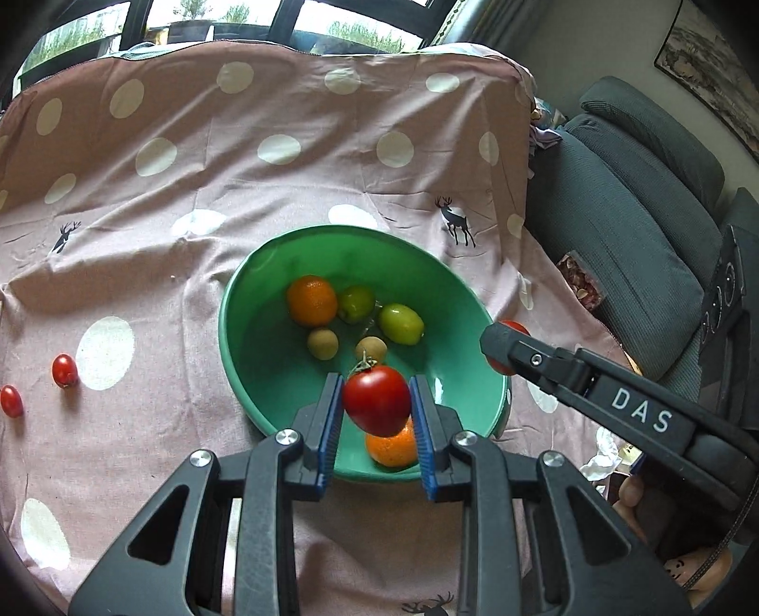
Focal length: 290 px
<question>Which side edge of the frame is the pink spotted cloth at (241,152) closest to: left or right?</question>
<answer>left</answer>
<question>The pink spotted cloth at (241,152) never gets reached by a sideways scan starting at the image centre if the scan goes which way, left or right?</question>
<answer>right</answer>
